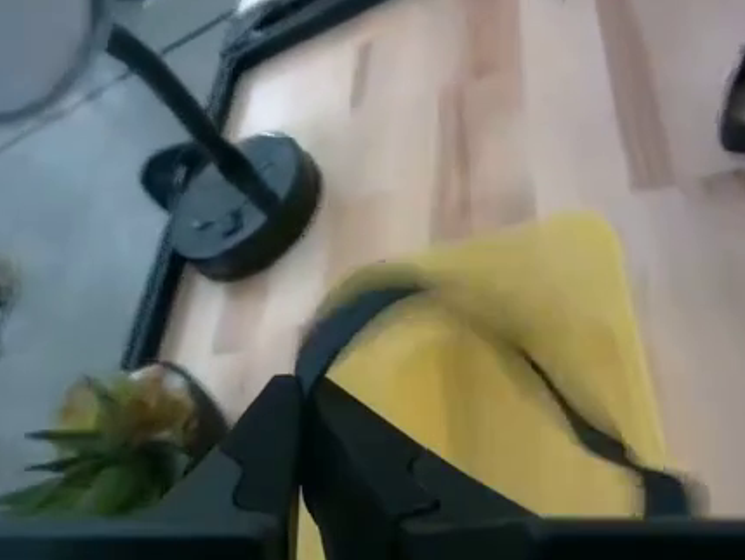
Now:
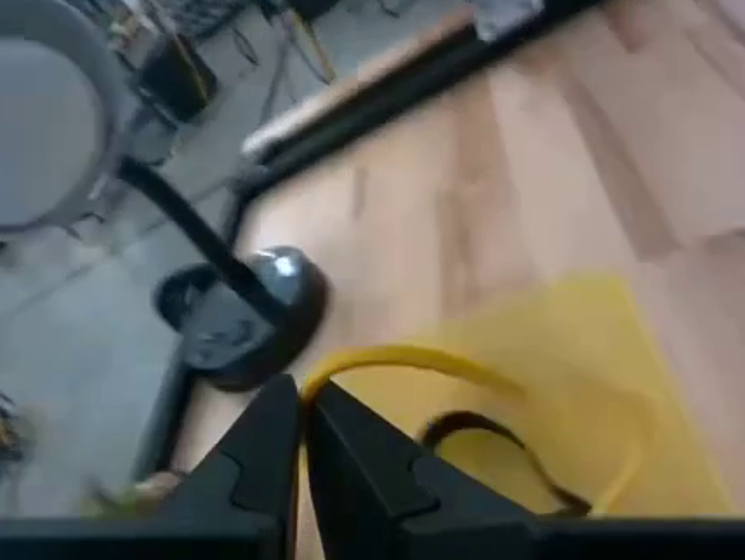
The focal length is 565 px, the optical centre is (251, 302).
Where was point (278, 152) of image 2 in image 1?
[275, 17]
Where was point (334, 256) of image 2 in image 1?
[328, 145]
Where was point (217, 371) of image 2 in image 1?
[207, 260]
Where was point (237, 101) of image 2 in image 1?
out of view
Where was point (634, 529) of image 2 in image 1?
on the gripper
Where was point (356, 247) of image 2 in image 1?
[352, 139]
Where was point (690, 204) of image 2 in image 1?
[696, 135]
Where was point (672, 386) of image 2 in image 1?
[638, 323]
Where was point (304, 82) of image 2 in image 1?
out of view
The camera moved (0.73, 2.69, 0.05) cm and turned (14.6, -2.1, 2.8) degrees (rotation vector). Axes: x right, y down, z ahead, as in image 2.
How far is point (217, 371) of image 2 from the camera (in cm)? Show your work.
In image 1: (207, 260)
Lens distortion: small
Without the rotation = (207, 260) rotated by (-14.6, 2.1, -2.8) degrees = (229, 407)
Shift in y = 407 - 371 = 36 px
Pixels from centre = 407 - 302 = 105 px
Depth = (focal length * move down - pixels from centre * move ahead) / shift = (565 * 2.69 - 105 * 0.05) / 36 = (1519.85 - 5.25) / 36 = 1514.6 / 36 = 42.1 cm
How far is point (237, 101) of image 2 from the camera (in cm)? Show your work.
In image 1: out of view, so can't triangulate
Depth ≈ 395.9 cm
